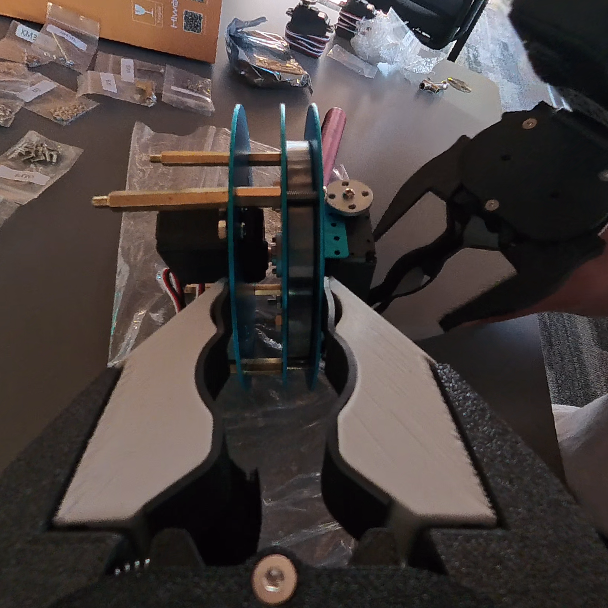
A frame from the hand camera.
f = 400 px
the depth at the surface at <242, 249> in inches? Digits only.
Answer: 5.3
For the blue disc assembly @ <304, 240> and the surface at <345, 440>, which is farther from the camera?
Answer: blue disc assembly @ <304, 240>
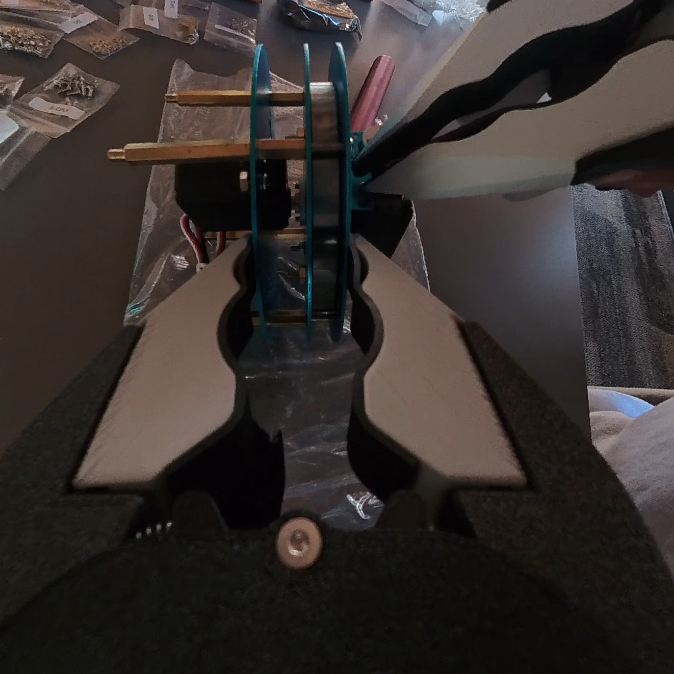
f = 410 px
the depth at the black servo @ <212, 196> in inches? Digits only.
Answer: 5.0
For the surface at <518, 346> and the surface at <310, 31>, which is farther from the camera?
Answer: surface at <310, 31>
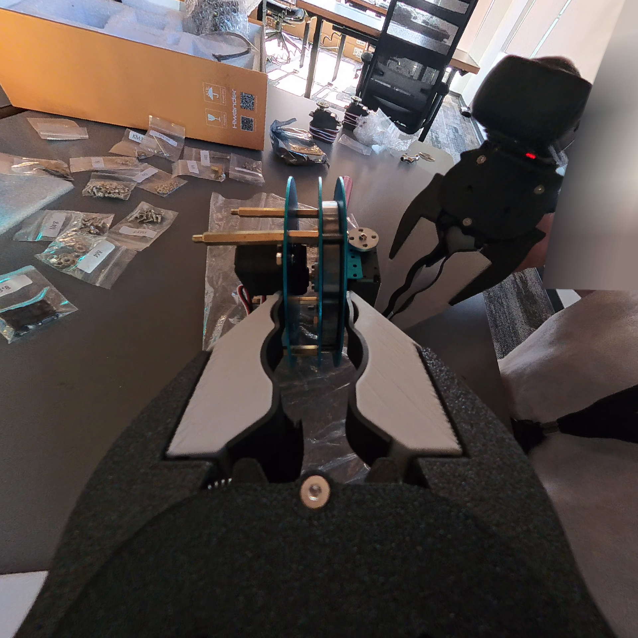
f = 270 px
the depth at the blue disc assembly @ <323, 241> in inches? Digits only.
Answer: 5.0
For the surface at <225, 433> and the orange cardboard box @ <138, 76>, which is farther from the camera?
Answer: orange cardboard box @ <138, 76>
